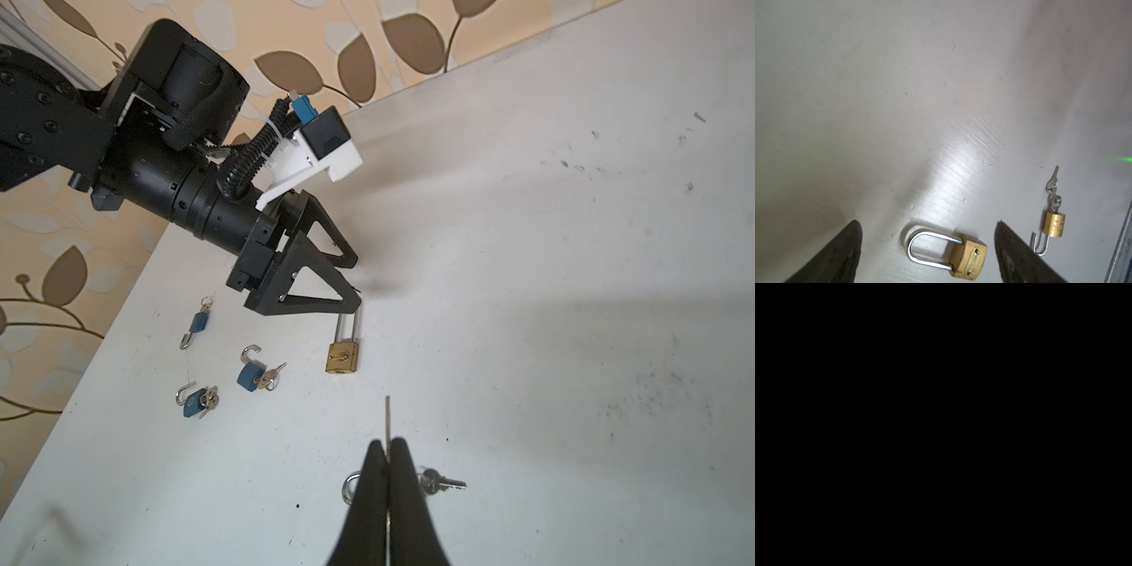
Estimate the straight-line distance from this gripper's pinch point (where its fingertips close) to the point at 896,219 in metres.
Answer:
0.03

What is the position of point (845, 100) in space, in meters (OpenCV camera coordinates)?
(-0.061, -0.024, 0.093)

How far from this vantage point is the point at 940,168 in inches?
5.00

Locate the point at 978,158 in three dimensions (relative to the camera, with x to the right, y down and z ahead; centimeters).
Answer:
(3.0, 1.4, 14.4)

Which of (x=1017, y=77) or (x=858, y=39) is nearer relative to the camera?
(x=858, y=39)

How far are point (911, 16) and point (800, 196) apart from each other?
0.13 m

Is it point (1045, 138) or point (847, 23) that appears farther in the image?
point (1045, 138)

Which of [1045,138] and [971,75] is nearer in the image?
[971,75]

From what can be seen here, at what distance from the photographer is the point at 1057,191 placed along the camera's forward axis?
20.5 centimetres

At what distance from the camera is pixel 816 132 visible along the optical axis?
0.284 feet

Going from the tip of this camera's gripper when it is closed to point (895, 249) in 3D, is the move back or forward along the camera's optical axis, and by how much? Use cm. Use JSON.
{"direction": "forward", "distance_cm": 2.0}

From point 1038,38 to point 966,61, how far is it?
3.70 inches

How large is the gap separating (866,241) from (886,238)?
0.54 inches

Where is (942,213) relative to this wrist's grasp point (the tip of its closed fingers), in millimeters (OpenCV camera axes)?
(9, 5, 37)

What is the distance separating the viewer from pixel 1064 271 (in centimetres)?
22.5

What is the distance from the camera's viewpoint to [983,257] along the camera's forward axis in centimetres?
14.0

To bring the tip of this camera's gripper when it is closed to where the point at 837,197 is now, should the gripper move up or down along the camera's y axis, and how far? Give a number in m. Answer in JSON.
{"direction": "up", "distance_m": 0.018}

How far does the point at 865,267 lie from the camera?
10.5 cm

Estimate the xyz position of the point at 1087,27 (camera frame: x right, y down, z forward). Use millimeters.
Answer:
(173, -129, 209)

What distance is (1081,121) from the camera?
8.55 inches

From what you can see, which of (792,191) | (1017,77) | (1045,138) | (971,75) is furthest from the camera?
(1045,138)

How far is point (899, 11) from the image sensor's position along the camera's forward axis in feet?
0.34

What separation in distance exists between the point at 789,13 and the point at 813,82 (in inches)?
1.37

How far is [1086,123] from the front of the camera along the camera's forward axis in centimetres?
22.3

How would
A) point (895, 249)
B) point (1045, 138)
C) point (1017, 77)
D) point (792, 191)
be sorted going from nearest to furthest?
1. point (792, 191)
2. point (895, 249)
3. point (1017, 77)
4. point (1045, 138)

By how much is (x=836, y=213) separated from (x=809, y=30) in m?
0.10
